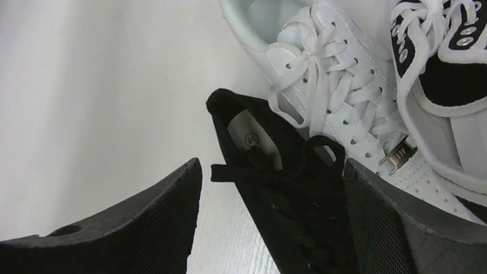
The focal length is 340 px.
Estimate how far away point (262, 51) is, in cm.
23.3
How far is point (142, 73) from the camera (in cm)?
37.9
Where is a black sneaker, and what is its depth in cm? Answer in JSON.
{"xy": [291, 193], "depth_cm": 23.7}
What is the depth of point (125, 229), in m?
0.077
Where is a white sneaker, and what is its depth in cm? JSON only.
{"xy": [332, 73], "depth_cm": 21.4}
